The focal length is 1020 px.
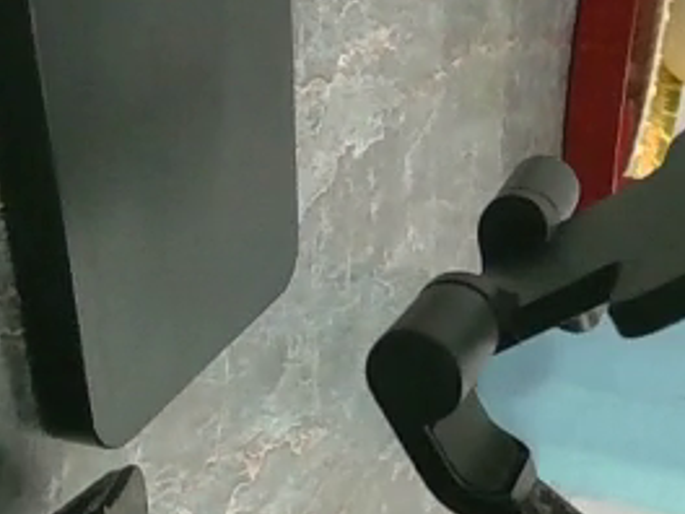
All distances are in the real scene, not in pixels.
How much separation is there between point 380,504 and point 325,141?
131 millimetres

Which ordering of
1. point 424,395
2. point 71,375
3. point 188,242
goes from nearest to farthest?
point 424,395, point 71,375, point 188,242

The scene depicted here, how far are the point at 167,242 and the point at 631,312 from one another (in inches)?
2.92

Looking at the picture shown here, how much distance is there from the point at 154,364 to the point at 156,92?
1.60 inches

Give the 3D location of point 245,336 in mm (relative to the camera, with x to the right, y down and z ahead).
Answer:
(-19, 16, 202)

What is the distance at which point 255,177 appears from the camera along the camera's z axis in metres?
0.180

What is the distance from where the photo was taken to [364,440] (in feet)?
0.931

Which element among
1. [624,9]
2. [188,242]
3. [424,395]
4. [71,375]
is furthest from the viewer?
[624,9]

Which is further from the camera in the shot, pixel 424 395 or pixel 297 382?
pixel 297 382

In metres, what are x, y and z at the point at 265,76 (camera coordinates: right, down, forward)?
(-0.013, -0.031, 0.180)

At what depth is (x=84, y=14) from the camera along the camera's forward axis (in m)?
0.129

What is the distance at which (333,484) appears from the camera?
0.265 metres

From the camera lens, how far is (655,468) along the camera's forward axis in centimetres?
35.9

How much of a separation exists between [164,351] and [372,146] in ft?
0.368

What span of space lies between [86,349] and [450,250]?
215mm

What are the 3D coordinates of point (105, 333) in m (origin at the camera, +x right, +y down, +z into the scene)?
(-0.033, 0.011, 0.140)

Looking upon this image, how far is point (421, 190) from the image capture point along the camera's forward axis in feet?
0.983

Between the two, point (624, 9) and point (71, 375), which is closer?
point (71, 375)

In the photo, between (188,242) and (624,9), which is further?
(624,9)

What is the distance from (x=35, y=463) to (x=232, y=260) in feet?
0.166

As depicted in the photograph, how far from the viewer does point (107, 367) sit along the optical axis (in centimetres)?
14.2

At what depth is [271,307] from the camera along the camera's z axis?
0.699 ft

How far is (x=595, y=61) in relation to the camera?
482 mm
